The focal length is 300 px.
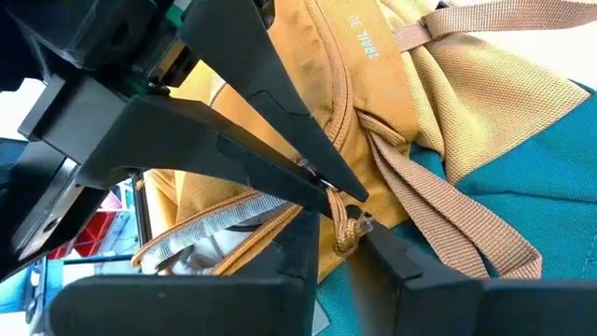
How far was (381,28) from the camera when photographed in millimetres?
143

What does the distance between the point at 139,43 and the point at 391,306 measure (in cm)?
9.6

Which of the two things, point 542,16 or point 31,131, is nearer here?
point 31,131

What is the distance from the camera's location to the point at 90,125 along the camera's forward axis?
8.7cm

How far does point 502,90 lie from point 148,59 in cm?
14.9

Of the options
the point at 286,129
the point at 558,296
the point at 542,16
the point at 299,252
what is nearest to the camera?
the point at 558,296

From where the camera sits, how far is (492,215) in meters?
0.116

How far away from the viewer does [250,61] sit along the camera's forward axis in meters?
0.092

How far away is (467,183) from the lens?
13.7 centimetres

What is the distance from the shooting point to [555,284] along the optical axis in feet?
0.116

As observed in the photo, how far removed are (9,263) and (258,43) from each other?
10.1 centimetres

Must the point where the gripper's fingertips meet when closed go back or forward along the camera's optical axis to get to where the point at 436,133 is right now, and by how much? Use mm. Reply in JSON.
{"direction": "forward", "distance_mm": 31}

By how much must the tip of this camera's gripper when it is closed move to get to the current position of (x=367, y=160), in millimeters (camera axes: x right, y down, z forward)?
(21, -24, 32)

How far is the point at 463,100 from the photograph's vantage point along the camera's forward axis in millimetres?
147

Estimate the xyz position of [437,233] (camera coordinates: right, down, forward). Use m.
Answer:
(0.056, 0.026, 0.124)

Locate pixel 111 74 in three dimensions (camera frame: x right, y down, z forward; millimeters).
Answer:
(-56, -29, 89)

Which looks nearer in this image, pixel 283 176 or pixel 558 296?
pixel 558 296

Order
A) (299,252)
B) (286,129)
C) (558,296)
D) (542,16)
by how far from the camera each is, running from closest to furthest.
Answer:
(558,296) → (299,252) → (286,129) → (542,16)

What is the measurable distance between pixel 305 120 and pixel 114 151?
6.1cm

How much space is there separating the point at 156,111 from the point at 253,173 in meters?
0.038

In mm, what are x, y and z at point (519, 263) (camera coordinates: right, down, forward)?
(81, 34, 111)

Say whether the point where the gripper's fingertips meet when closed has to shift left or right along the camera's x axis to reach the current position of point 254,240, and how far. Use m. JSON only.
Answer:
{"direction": "left", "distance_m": 0.033}

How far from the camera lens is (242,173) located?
4.27 inches

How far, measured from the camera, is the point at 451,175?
0.140 metres

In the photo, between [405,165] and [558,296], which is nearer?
[558,296]

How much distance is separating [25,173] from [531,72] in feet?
0.653

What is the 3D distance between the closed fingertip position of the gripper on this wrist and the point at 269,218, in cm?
4.9
